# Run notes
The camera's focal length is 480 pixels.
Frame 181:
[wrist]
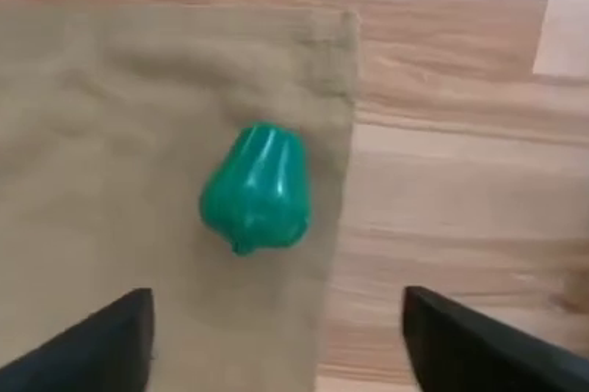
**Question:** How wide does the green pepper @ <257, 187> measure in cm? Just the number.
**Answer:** 4.8

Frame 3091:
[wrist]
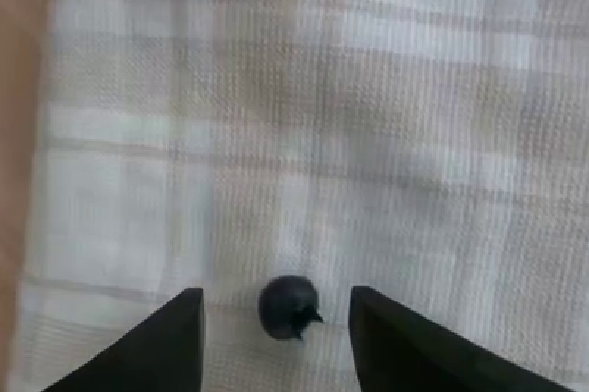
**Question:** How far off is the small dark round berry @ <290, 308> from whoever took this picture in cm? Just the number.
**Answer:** 11.3

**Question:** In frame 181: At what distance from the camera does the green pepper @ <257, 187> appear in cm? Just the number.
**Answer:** 20.4

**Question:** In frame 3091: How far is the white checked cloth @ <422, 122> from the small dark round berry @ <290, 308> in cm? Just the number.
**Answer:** 5.4

